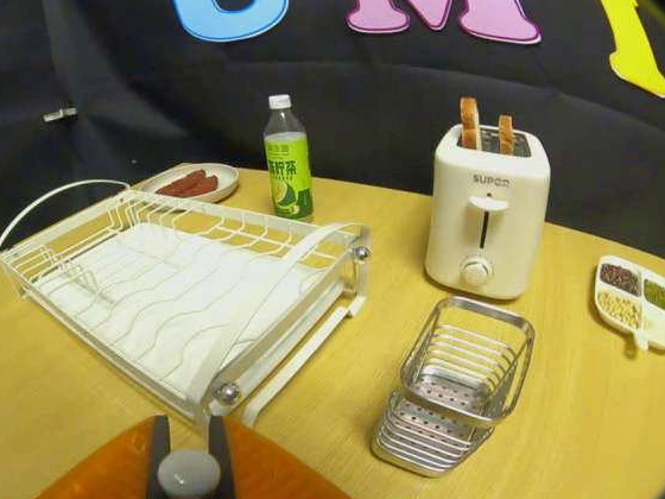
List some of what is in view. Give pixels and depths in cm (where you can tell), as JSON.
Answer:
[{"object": "table", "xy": [17, 385], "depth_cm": 25.9}, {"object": "spoon", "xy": [189, 478]}, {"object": "dish rack", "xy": [183, 289], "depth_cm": 41.1}, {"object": "toaster", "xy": [486, 209], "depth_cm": 33.9}, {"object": "metal basket", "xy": [456, 381], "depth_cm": 28.2}, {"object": "divided tray", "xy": [635, 302]}]

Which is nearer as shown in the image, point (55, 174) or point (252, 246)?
point (252, 246)

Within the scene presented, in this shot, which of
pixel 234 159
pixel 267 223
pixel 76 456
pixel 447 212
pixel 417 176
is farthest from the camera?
pixel 234 159

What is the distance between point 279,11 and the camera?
61.6cm

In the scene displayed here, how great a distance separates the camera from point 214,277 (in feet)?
1.422

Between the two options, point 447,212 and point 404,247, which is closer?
point 447,212

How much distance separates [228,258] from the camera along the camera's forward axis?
0.469 meters

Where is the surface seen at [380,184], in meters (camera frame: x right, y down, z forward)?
(0.100, -0.142, 0.756)

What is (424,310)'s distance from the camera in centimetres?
39.3

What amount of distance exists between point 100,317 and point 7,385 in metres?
0.137

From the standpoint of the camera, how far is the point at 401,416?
8.48 inches

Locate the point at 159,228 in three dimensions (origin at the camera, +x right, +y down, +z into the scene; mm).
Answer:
(-260, -39, 548)

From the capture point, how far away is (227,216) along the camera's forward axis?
1.481 ft

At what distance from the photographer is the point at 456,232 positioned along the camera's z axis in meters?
0.385

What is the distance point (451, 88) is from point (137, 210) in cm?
59.2

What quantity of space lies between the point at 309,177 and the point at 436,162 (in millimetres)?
213

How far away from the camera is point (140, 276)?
0.436 metres

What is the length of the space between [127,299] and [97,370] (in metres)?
0.118
